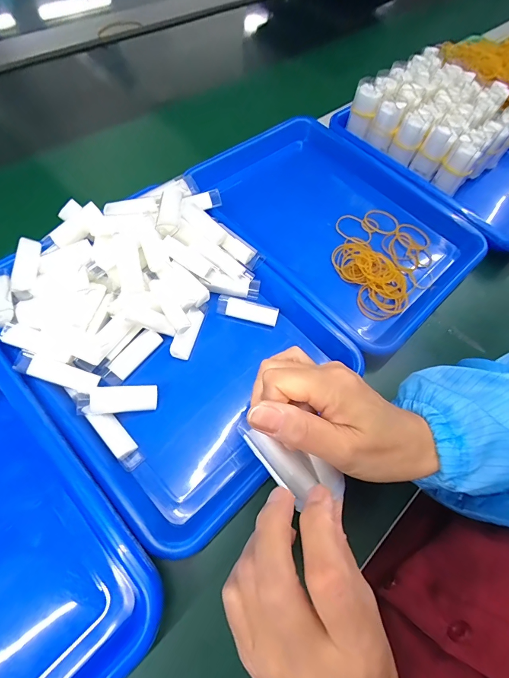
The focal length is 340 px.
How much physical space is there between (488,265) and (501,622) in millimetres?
393

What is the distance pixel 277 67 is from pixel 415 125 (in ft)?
2.830

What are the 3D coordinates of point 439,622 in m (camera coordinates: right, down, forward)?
(0.115, 0.176, 0.209)

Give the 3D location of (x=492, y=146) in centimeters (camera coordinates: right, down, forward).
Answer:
(32.3, -26.2, 45.5)

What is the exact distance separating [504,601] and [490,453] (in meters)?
0.080

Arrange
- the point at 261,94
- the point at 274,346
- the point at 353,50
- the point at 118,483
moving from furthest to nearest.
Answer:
the point at 261,94 → the point at 353,50 → the point at 274,346 → the point at 118,483

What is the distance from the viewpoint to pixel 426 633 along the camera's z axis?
210 mm

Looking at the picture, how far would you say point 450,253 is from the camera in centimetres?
44.6

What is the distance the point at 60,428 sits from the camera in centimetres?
27.3

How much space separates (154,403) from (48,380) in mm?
90

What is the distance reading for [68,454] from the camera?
0.267m

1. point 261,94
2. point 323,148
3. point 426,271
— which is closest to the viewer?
point 426,271

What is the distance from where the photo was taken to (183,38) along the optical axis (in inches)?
52.57

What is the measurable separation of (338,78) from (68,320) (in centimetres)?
104.3

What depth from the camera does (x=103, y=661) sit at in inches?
8.16

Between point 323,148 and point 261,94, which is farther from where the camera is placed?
point 261,94

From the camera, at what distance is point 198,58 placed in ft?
4.524

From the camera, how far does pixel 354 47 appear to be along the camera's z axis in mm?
889

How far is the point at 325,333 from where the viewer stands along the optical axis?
0.346 m

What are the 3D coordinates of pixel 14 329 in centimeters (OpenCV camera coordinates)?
(-21.1, -0.8, 29.6)

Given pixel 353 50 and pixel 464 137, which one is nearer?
pixel 464 137

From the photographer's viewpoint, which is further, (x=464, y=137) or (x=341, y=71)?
(x=341, y=71)

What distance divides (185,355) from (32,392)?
13.0 centimetres
